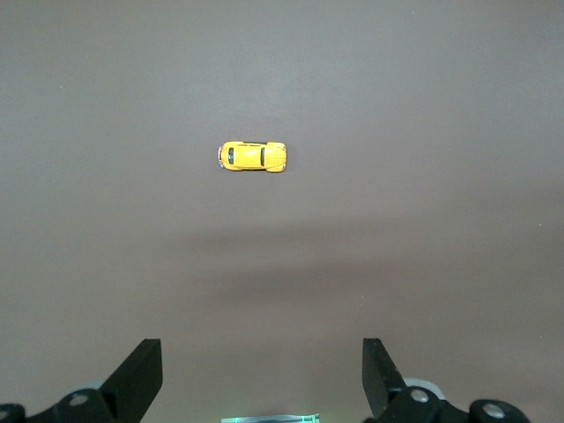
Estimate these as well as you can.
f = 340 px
1. Tell the distance of the fingers tips to the yellow car.
A: 412 mm B: 253 mm
A
